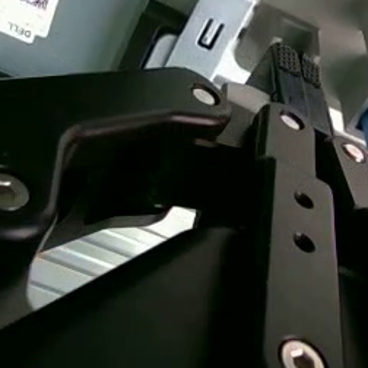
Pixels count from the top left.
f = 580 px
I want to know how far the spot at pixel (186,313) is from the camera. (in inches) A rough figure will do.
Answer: 3 in
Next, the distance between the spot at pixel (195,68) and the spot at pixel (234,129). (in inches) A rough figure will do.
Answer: 3 in
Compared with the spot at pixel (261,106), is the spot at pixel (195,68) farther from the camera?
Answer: Yep
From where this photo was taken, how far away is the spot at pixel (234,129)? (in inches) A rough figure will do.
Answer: 5 in
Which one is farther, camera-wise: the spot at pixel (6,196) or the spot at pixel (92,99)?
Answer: The spot at pixel (92,99)
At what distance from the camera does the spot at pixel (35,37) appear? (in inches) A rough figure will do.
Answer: 9 in
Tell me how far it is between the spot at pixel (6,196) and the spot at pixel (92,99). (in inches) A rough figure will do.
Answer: 1 in
